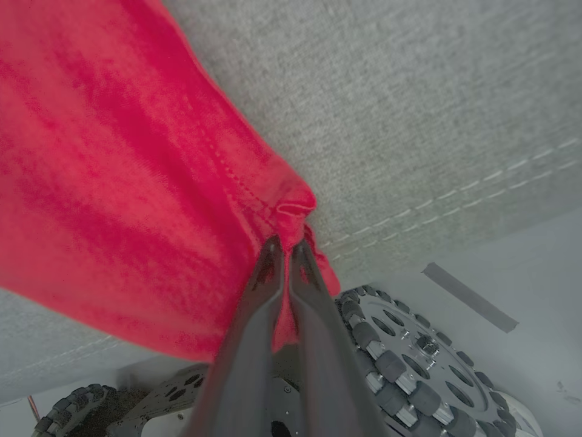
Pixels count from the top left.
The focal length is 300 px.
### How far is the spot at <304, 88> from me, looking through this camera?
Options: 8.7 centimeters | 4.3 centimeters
8.7 centimeters

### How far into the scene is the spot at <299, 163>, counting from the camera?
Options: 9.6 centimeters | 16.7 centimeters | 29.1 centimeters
9.6 centimeters

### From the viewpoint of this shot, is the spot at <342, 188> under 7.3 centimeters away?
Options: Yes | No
No

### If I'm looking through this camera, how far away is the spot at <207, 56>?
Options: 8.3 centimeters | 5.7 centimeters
8.3 centimeters

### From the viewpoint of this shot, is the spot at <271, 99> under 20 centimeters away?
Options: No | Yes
Yes

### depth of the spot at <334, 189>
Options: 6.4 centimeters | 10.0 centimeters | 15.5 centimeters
10.0 centimeters

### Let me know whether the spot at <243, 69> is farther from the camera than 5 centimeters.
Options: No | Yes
Yes

